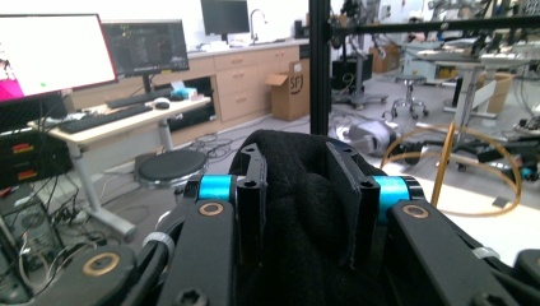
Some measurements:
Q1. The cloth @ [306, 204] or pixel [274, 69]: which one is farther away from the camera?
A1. The more distant is pixel [274, 69].

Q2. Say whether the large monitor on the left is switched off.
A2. No, its screen is lit up.

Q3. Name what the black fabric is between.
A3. The two gripper jaws.

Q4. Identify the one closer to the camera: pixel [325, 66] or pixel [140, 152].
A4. Should be pixel [325, 66].

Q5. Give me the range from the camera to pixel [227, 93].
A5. 303 centimeters, roughly.

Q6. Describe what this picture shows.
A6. A black gripper with blue bands holds dark fabric in a cluttered lab with desks, monitors, wooden cabinets and a cardboard box.

